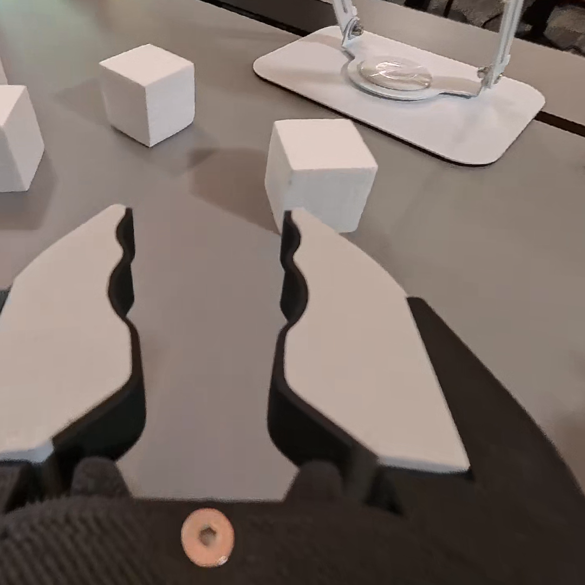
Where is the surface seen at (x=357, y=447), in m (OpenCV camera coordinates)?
(0.008, 0.022, 0.071)

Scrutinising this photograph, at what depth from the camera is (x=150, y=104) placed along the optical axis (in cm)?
27.0

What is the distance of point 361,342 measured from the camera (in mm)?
88

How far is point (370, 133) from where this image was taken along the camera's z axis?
0.349 metres

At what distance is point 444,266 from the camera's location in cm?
27.1

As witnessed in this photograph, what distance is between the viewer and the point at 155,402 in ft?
0.622

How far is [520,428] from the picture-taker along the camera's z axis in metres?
0.079

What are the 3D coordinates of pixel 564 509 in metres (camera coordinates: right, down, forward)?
(0.034, 0.027, 0.070)

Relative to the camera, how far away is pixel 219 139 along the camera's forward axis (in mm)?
315

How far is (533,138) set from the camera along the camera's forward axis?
0.377m

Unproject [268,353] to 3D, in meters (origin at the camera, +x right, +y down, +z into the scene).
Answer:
(-0.014, 0.027, 0.215)

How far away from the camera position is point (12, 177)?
237mm
